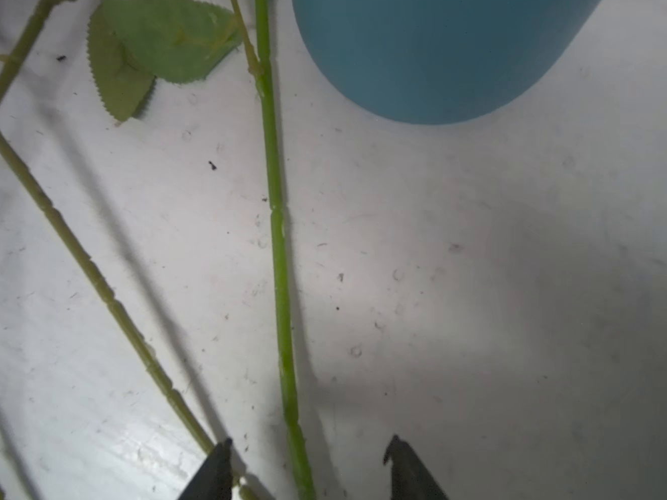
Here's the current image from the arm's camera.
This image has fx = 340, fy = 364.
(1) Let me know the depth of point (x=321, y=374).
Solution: approximately 11.5 cm
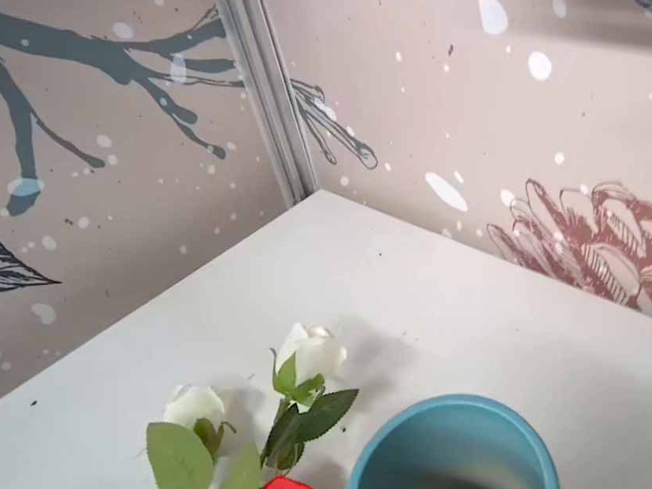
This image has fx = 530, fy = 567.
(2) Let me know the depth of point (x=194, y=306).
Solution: approximately 66.3 cm
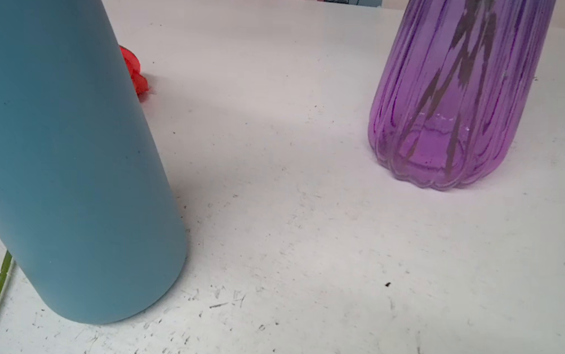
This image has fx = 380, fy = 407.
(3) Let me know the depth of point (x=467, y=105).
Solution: approximately 26.2 cm
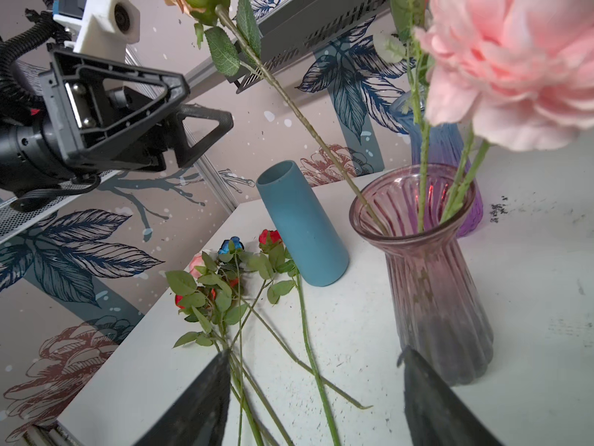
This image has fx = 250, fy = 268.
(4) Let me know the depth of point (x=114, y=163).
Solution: approximately 20.7 cm
